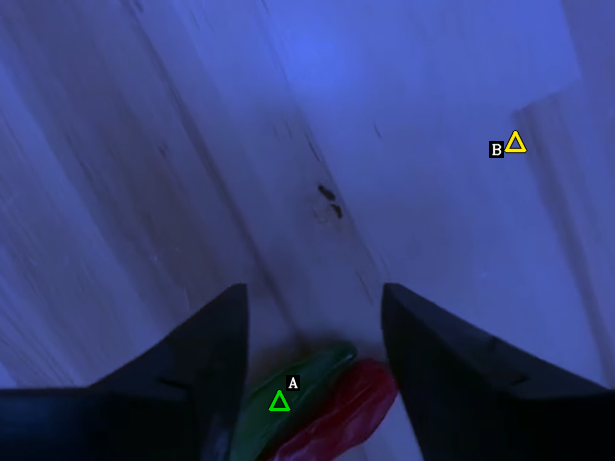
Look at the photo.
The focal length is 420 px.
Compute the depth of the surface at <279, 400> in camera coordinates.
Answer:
112 millimeters.
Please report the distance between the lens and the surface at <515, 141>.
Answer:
114 millimeters.
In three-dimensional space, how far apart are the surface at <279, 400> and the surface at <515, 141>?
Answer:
93 millimeters.
